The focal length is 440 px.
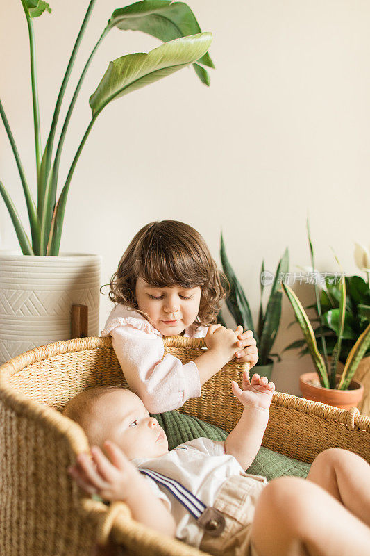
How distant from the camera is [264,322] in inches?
68.3

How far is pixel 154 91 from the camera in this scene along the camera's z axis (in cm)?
176

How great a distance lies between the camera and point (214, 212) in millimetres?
1853

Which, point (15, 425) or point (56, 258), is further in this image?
point (56, 258)

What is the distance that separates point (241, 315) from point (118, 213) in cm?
64

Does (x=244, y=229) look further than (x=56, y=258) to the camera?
Yes

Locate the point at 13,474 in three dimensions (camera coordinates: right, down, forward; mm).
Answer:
(-256, 293, 658)

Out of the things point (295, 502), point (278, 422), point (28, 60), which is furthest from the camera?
point (28, 60)

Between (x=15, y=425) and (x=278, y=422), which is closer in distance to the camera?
(x=15, y=425)

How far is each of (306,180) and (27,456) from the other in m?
1.61

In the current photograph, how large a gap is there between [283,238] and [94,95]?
1032 millimetres

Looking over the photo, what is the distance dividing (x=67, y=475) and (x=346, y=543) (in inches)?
14.1

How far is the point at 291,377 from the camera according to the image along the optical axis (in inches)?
77.7

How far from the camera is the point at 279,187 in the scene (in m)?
1.87

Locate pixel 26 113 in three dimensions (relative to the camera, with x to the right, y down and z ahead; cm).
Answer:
(-60, -63, 168)

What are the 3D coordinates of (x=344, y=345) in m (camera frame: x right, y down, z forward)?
(0.66, 0.28, 1.83)

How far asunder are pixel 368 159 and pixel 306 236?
421 millimetres

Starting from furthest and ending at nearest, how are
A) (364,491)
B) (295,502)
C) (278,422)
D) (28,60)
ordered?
(28,60) → (278,422) → (364,491) → (295,502)

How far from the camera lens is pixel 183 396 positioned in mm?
1007

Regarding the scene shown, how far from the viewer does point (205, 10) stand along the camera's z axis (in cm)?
174

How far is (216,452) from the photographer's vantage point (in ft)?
3.05

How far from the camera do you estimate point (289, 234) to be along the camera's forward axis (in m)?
1.90

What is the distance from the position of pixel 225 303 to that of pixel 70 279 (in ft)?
2.35
